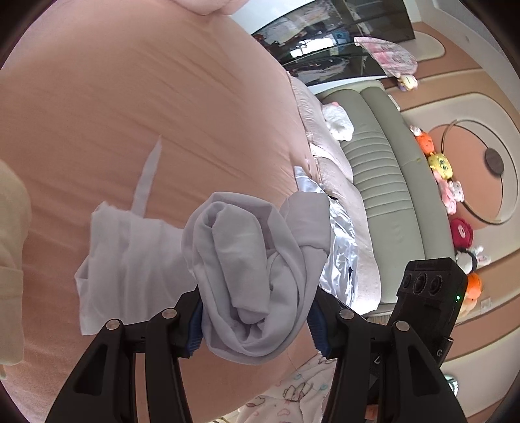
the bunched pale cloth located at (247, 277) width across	6 cm
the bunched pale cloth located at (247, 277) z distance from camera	8 cm
